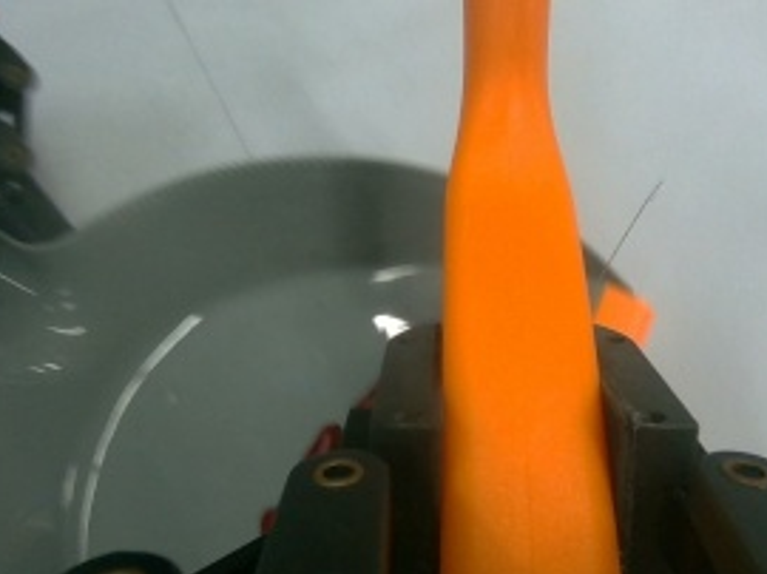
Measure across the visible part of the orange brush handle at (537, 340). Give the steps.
True size ≈ 2.2 cm
Opposite edges: (444, 340), (592, 340)
Apparent size = 592 − 444 = 148 px
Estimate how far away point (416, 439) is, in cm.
7.7
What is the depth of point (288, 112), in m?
0.25
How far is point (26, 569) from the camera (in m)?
0.15
